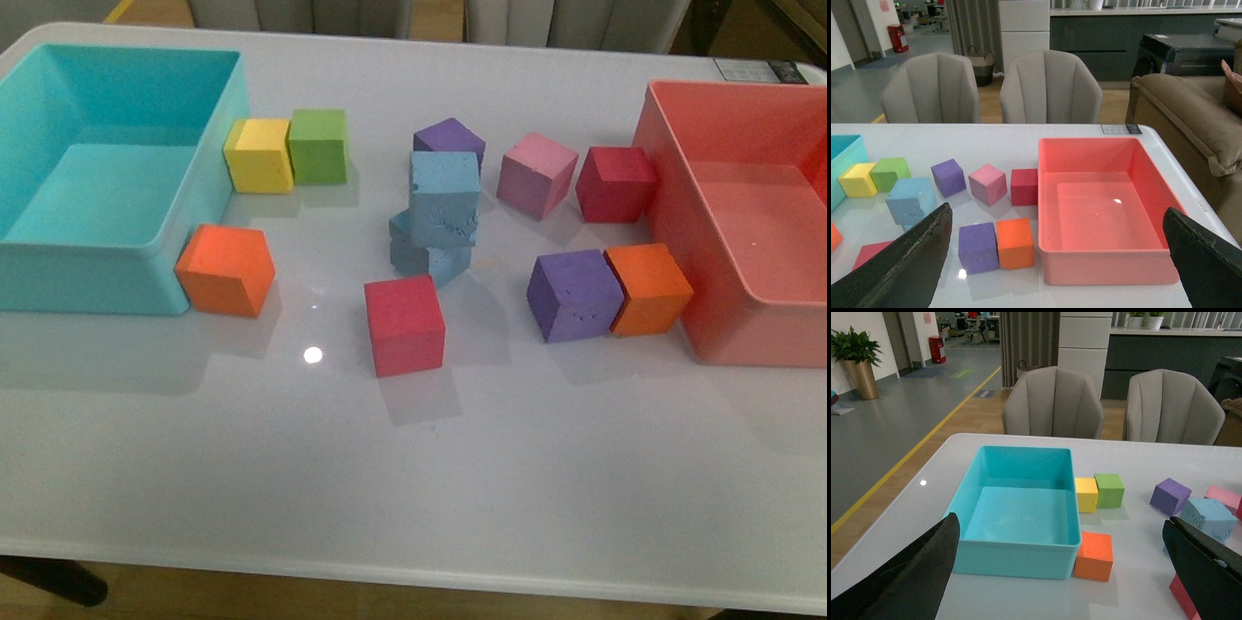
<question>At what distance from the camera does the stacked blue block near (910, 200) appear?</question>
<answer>460 mm</answer>
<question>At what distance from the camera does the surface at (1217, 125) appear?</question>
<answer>1001 mm</answer>
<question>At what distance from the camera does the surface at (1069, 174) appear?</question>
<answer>670 mm</answer>
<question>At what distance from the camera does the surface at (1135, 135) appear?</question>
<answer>861 mm</answer>
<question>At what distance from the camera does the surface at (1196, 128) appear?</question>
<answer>1068 mm</answer>
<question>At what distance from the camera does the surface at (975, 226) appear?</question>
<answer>452 mm</answer>
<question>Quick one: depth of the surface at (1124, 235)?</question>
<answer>505 mm</answer>
